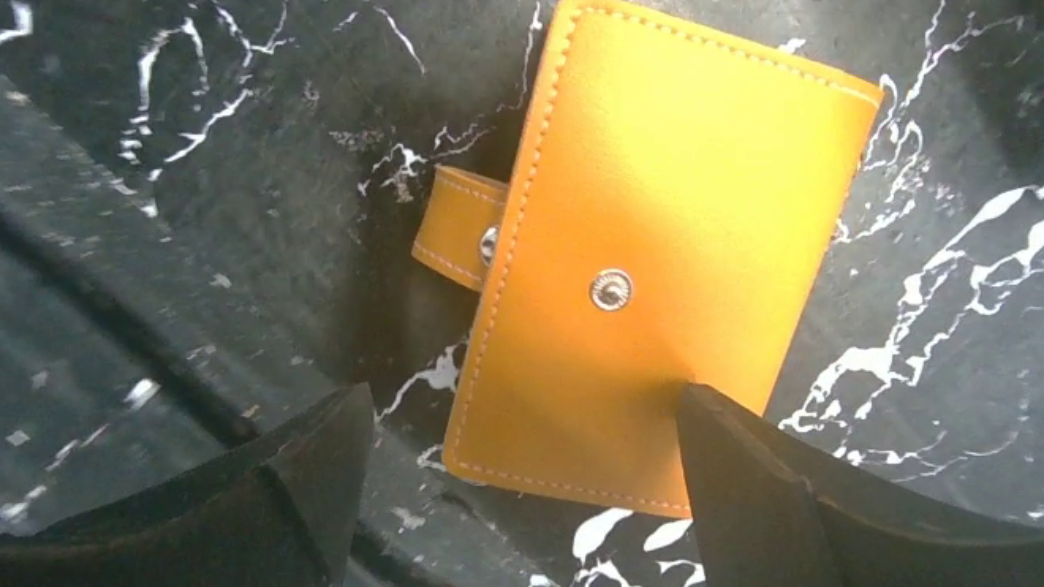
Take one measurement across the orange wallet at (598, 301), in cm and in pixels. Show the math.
Physical size ≈ 10.2 cm
Opposite edges: (529, 493), (699, 26)
Size in pixels = √((699 − 529)² + (493 − 26)²) = 497 px
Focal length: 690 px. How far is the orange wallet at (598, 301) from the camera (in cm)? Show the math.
Depth = focal length × physical size ÷ size in pixels = 690 × 10.2 ÷ 497 = 14.2 cm
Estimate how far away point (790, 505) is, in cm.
8.5
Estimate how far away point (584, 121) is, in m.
0.127
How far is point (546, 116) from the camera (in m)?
0.127
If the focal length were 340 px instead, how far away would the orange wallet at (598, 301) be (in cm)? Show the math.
Depth = focal length × physical size ÷ size in pixels = 340 × 10.2 ÷ 497 = 7.0 cm
